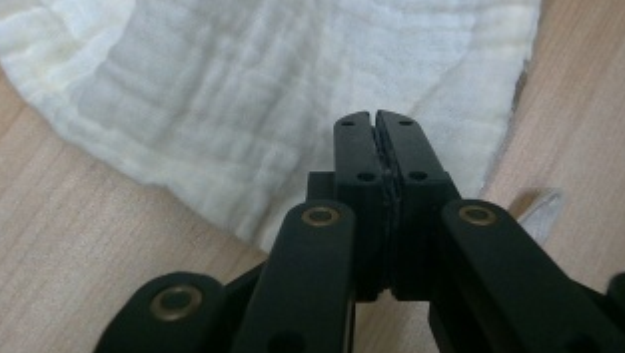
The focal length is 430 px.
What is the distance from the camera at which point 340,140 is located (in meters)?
0.095

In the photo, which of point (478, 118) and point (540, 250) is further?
point (478, 118)

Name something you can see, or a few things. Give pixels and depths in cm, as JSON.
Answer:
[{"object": "cloth", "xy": [318, 36], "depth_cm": 12.0}]

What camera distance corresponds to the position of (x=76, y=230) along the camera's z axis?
0.111 meters

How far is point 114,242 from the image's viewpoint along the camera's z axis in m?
0.110

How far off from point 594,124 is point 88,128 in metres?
0.134

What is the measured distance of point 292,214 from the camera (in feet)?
0.251

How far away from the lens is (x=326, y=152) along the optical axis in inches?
4.13

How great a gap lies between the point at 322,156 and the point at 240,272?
35mm

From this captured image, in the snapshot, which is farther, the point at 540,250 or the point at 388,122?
the point at 388,122

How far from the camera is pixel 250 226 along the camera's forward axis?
0.355ft

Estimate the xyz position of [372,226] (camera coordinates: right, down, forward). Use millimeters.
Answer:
(11, 9, 80)

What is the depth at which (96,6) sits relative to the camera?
119 millimetres

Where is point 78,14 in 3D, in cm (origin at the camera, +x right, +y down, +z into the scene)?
(-6.3, -4.4, 11.9)

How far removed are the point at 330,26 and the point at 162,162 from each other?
0.059 m

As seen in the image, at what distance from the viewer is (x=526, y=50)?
0.381 ft

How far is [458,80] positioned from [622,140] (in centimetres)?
4.8
